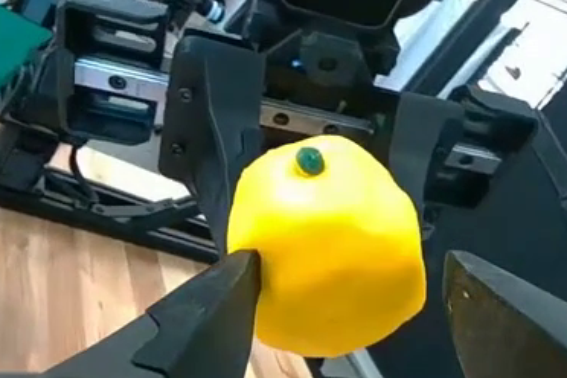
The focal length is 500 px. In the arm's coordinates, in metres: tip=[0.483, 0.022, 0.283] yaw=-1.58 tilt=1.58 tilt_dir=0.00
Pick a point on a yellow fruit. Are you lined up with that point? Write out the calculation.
Yellow fruit: pixel (325, 215)
Going straight down, the gripper lands at: (354, 276)
Offset right in the image ≈ -0.013 m
Offset up in the image ≈ 0.000 m
Image right, in the arm's axes = (cos(yaw), sin(yaw)) = (cos(-1.58), sin(-1.58)) = (-0.009, -1.000)
Image up, in the arm's axes = (-sin(yaw), cos(yaw)) = (1.000, -0.009)
Move = offset right × image right + offset up × image up = -0.013 × (-0.009, -1.000) + 0.000 × (1.000, -0.009) = (0.000, 0.013) m
Target = tip + move = (0.483, 0.022) + (0.000, 0.013) = (0.483, 0.035) m
Length of the move = √(0.000² + 0.013²) = 0.013 m
Lined up (within 0.02 m)? 0.013 < 0.02, so yes
